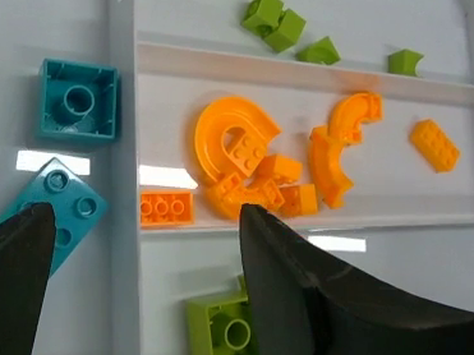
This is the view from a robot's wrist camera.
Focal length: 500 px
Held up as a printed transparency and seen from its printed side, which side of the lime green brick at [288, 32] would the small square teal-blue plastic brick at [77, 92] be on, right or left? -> left
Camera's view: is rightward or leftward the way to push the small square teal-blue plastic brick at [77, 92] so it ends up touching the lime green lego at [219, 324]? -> rightward
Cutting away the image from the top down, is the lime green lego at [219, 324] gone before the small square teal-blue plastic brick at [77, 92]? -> no
